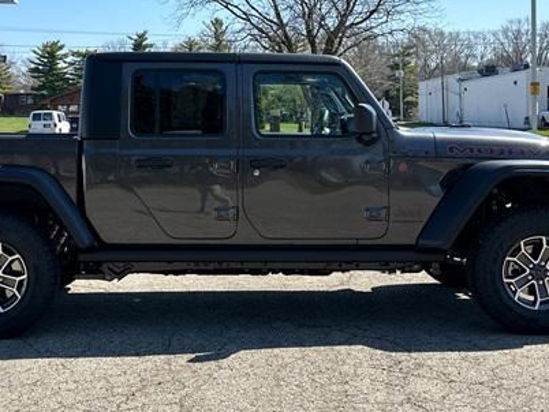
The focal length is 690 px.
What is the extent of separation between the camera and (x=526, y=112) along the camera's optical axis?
51335 mm

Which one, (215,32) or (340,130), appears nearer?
(340,130)

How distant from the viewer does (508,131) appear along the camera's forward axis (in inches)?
225

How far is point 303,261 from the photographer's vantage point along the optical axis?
489cm

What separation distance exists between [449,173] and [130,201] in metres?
2.29

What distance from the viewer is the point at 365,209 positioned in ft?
16.3

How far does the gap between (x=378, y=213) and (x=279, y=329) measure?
112cm

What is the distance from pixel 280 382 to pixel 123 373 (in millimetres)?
957

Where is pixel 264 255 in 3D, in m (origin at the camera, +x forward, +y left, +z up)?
(4.89, 0.08, -0.35)

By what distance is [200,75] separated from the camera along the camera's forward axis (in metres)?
4.95

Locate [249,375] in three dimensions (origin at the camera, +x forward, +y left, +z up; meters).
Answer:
(4.18, 0.15, -1.01)

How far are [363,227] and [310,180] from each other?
1.69 feet

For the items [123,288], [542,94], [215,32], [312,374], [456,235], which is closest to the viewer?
[312,374]

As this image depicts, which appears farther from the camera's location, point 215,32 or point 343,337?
point 215,32

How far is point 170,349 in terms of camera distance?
182 inches

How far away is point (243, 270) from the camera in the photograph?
16.4 feet

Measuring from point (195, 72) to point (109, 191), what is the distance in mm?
1064

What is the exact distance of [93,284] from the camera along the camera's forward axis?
21.6ft

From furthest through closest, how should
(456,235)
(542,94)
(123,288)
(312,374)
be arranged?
(542,94), (123,288), (456,235), (312,374)

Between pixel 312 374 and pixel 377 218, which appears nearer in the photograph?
pixel 312 374

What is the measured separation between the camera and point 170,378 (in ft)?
13.5

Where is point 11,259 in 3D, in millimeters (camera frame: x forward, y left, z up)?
(4775, 1860, -385)

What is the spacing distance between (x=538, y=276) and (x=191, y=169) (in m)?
2.59
